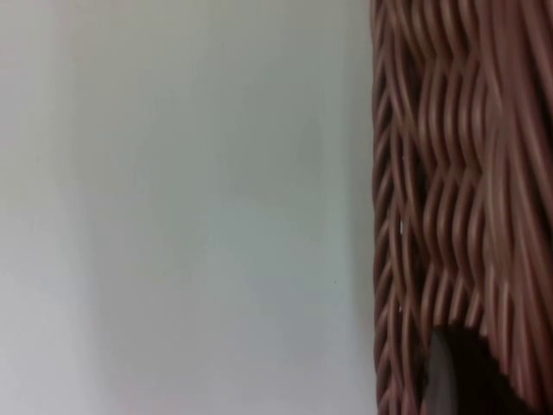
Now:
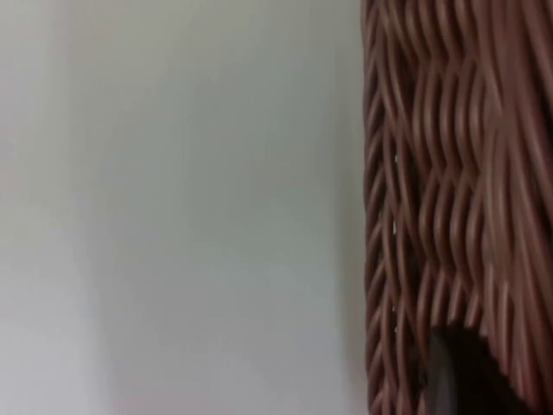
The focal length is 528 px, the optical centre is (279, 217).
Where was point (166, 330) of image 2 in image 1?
[174, 262]
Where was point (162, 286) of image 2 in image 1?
[171, 220]
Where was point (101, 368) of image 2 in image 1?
[112, 294]
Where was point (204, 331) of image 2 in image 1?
[210, 265]
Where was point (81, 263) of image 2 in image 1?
[94, 193]
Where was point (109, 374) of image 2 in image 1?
[120, 301]
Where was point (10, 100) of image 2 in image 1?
[26, 32]
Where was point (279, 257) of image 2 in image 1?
[284, 197]
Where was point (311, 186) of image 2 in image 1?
[317, 129]
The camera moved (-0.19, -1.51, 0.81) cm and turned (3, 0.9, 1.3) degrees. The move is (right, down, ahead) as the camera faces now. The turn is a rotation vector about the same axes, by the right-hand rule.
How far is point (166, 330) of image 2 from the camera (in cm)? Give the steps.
Match in image 1: (174, 262)
Lens distortion: small
With the camera's turn undone = (174, 262) rotated by (-3, -0.9, -1.3) degrees = (166, 293)
Parallax in y = 293 − 330 = -37 px
Pixels from centre = 293 − 217 = 76 px
Depth = (focal length × move down − pixels from centre × move ahead) ÷ parallax = (528 × (-1.51) − 76 × 0.81) ÷ (-37) = (-797.28 − 61.56) ÷ (-37) = -858.84 ÷ (-37) = 23.2 cm
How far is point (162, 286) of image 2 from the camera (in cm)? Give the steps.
Match in image 1: (171, 220)
Lens distortion: small
With the camera's turn undone = (171, 220) rotated by (-3, -0.9, -1.3) degrees = (163, 250)
Parallax in y = 250 − 286 = -36 px
Pixels from centre = 250 − 217 = 33 px
Depth = (focal length × move down − pixels from centre × move ahead) ÷ parallax = (528 × (-1.51) − 33 × 0.81) ÷ (-36) = (-797.28 − 26.73) ÷ (-36) = -824.01 ÷ (-36) = 22.9 cm
